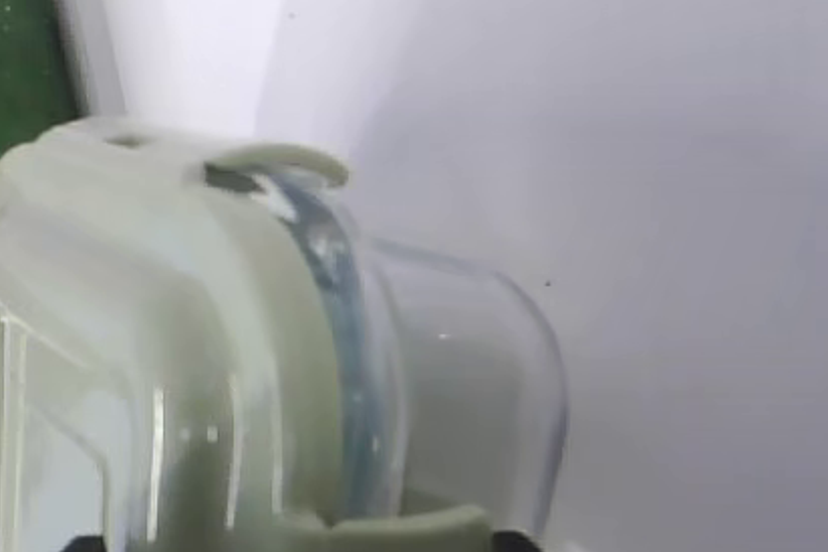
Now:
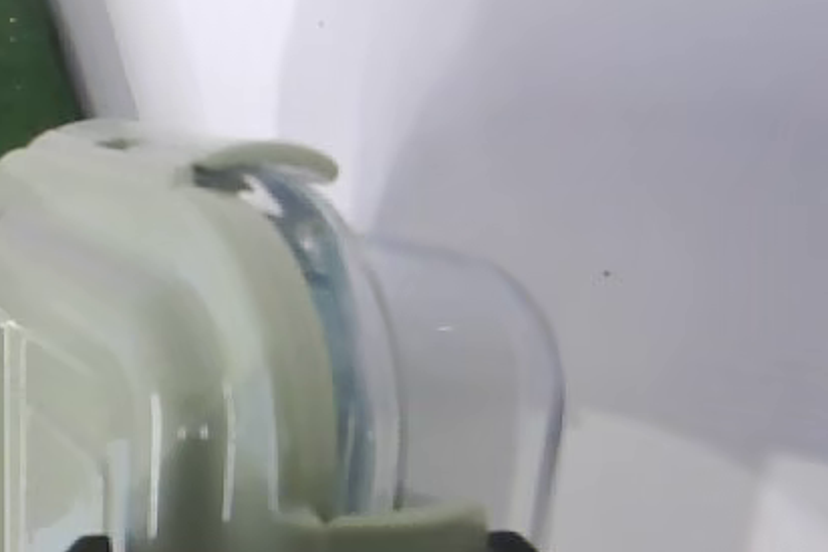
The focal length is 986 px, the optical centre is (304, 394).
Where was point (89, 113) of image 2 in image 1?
[86, 109]
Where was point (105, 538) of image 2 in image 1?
moved
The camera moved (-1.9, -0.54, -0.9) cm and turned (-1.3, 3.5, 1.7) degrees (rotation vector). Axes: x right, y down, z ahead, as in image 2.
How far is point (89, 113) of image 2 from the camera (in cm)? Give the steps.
Match in image 1: (86, 109)
Lens distortion: small
Without the rotation = (86, 109) rotated by (1.3, -3.5, -1.7) degrees = (11, 88)
Parallax in x = 11 − 89 = -78 px
Pixels from centre = 11 − 304 = -293 px
Depth = (focal length × move right − pixels from centre × move ahead) / parallax = (986 × (-1.9) − (-293) × (-0.9)) / (-78) = (-1873.4 − 263.7) / (-78) = -2137.1 / (-78) = 27.4 cm
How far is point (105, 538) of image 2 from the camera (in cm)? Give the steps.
Match in image 1: it moved, so can't triangulate
Depth by eye ≈ 11.9 cm
